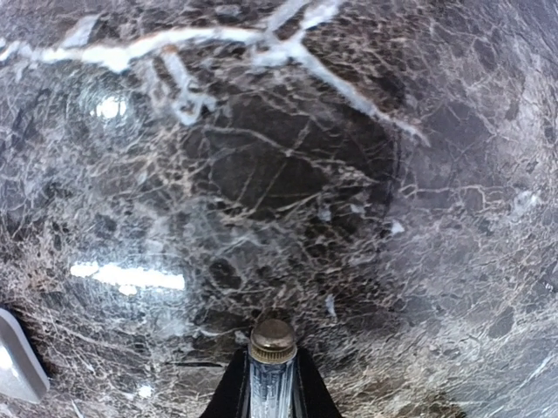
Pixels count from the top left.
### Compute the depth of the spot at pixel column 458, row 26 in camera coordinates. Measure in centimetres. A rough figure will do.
approx. 7 centimetres

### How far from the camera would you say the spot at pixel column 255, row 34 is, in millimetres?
approx. 67 millimetres

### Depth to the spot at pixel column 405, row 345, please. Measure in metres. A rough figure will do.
approx. 0.10 metres

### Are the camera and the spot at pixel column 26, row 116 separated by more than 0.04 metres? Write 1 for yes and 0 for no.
1

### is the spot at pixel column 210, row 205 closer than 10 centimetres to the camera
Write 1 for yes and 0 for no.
1

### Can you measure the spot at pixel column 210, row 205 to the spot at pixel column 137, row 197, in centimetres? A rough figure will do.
approx. 2 centimetres

